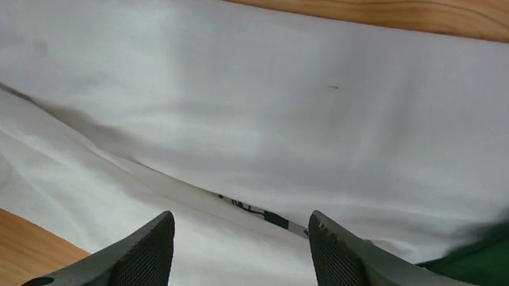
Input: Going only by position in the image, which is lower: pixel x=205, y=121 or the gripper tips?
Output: the gripper tips
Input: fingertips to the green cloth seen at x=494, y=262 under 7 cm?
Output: no
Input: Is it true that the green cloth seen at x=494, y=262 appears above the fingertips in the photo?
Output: no
